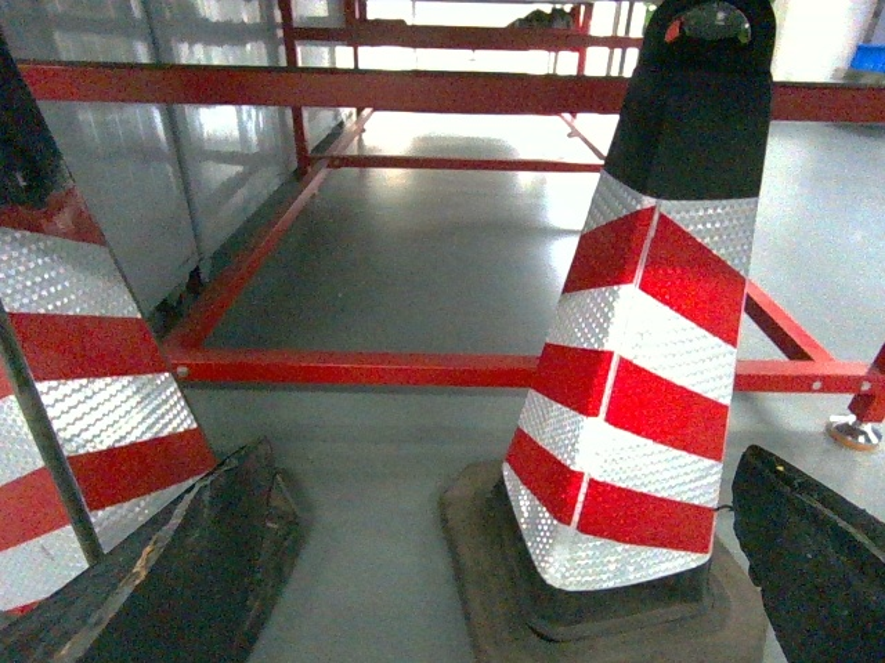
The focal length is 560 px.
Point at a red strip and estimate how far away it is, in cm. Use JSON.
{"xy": [65, 346], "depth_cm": 45.5}
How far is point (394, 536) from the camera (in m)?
0.757
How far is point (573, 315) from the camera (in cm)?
55.4
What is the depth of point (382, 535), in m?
0.759
